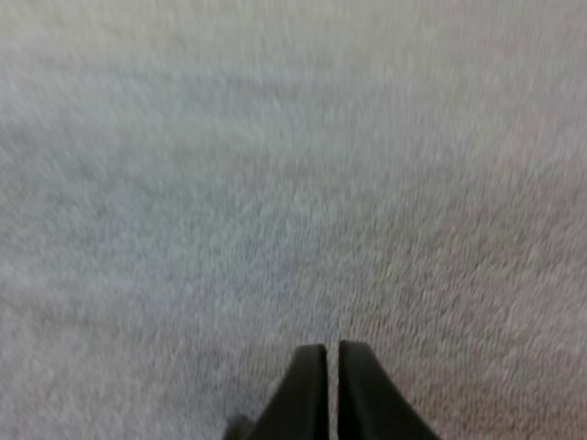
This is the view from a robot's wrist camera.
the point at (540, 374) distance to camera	18.9 cm
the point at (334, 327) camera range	20.3 cm
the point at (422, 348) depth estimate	19.6 cm
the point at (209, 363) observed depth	20.4 cm
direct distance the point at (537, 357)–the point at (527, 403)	1.6 cm
